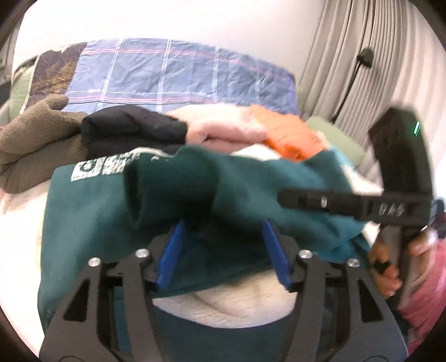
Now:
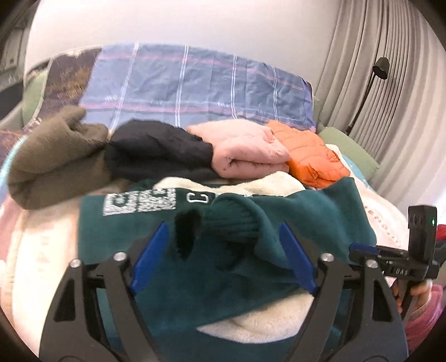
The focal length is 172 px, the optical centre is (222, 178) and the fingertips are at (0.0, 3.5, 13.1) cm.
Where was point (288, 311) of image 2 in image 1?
[264, 287]
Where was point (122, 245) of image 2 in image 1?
[85, 207]
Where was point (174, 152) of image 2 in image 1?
[147, 128]
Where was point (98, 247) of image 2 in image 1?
[62, 212]
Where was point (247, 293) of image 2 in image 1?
[212, 262]
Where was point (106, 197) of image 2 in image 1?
[76, 165]
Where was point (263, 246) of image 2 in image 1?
[223, 203]
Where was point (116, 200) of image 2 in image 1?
[84, 166]
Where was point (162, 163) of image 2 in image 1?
[136, 139]
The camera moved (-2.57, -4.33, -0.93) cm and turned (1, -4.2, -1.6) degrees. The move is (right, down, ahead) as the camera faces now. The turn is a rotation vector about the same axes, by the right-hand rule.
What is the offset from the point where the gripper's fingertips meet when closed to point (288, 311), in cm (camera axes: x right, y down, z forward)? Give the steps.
In image 1: (264, 287)
Lens distortion: too large to triangulate
Depth by eye: about 14.2 cm
Right of the camera: about 7.6 cm
Down from the camera: about 15.3 cm
From the fingertips = (right, down, depth) - fingertips = (7.6, 15.3, 14.2) - (0.0, 3.5, 13.1) = (7.6, 11.8, 1.1) cm
Between the fingers? no
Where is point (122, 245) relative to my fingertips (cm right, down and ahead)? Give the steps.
In image 1: (85, 207)
Lens distortion: too large to triangulate
Depth by eye: about 15.0 cm
Right of the camera: about -10.6 cm
Down from the camera: about 7.1 cm
From the fingertips = (right, down, depth) - fingertips = (-10.6, 7.1, 15.0) - (0.0, 3.5, 13.1) = (-10.6, 3.6, 1.9) cm
Between the fingers? no
